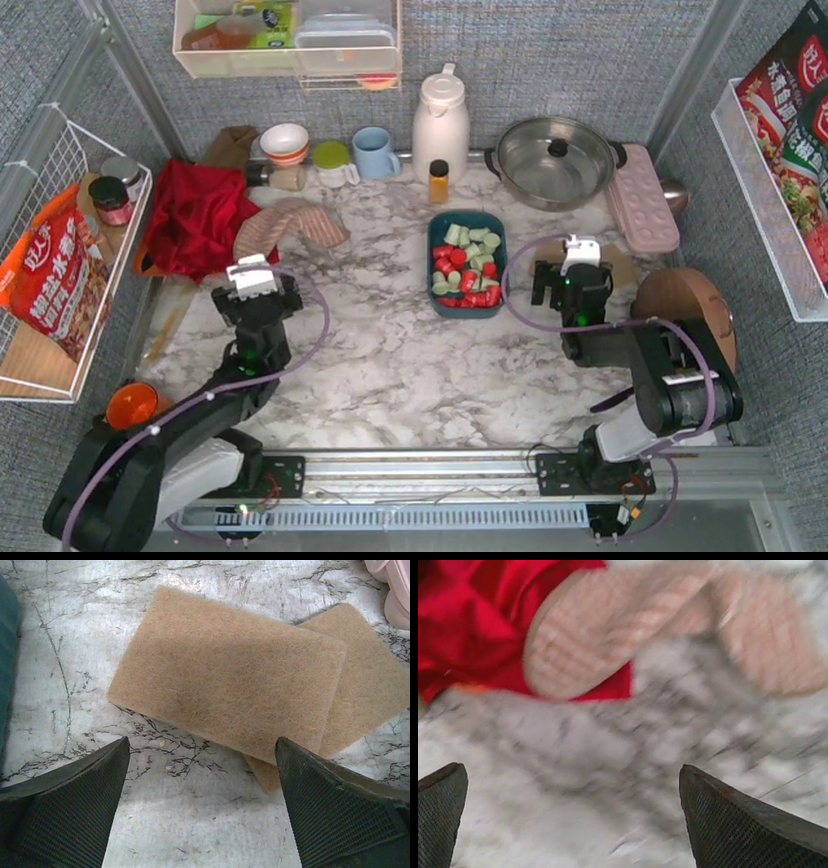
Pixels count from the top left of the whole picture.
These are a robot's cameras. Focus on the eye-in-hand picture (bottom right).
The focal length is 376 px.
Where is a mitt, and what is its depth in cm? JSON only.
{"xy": [652, 620], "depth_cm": 26.8}
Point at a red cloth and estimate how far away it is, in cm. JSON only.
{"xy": [461, 582], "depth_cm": 30.8}
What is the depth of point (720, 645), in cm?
34.9
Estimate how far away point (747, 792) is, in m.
0.271
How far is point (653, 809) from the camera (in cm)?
27.0
